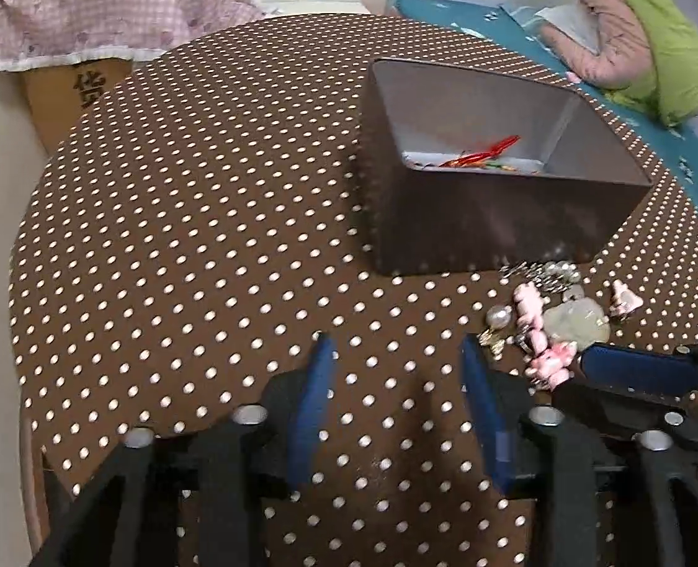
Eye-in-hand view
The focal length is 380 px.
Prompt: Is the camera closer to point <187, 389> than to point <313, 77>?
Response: Yes.

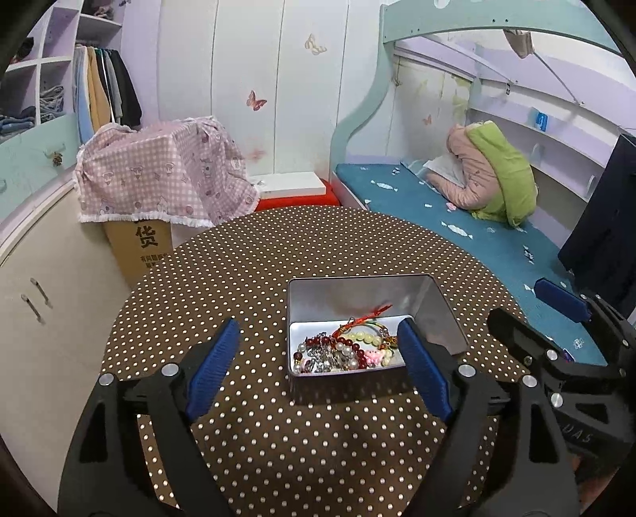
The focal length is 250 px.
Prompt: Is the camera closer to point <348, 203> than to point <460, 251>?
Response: No.

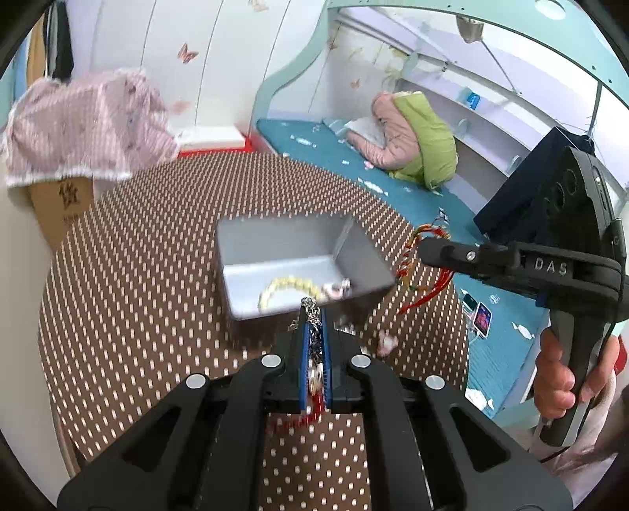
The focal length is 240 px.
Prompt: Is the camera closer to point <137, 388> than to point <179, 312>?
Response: Yes.

